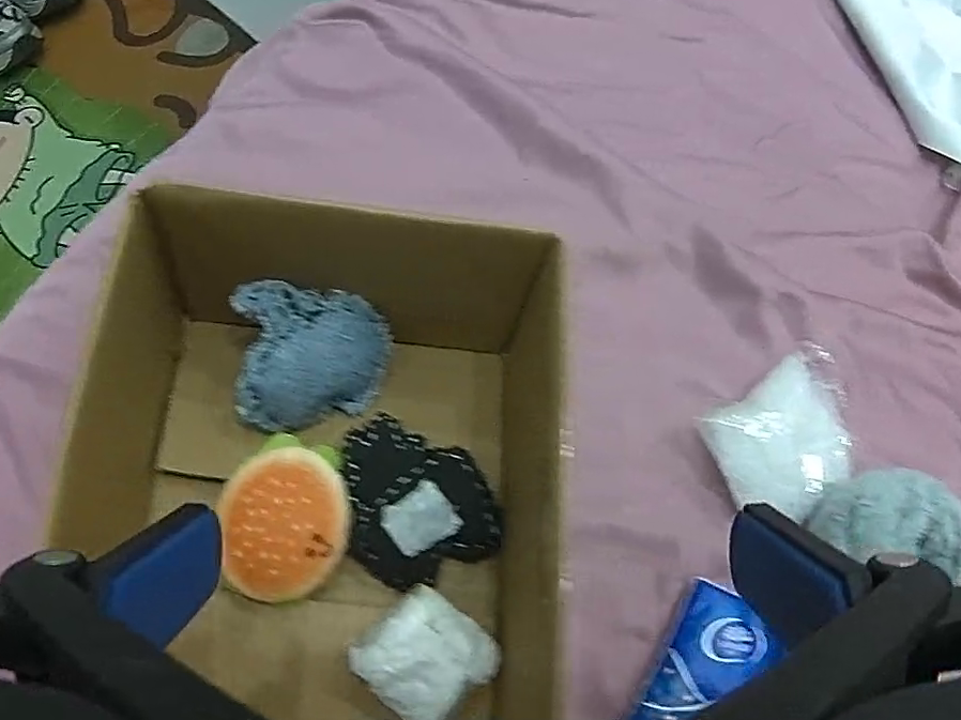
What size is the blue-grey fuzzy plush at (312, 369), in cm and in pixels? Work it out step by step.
Physical span ≈ 5.0 cm
Endpoints: (308, 290), (315, 422)
Apparent span = √((315 - 308)² + (422 - 290)²) = 132 px
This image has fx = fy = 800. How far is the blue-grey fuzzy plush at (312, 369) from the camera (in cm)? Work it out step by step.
Distance from the camera = focal length × physical span / apparent span = 800 × 5.0 / 132 = 30.3 cm
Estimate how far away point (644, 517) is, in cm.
32.0
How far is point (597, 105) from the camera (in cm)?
42.2
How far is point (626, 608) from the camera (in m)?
0.30
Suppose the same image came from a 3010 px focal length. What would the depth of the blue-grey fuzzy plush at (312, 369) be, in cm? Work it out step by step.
Distance from the camera = focal length × physical span / apparent span = 3010 × 5.0 / 132 = 114.0 cm
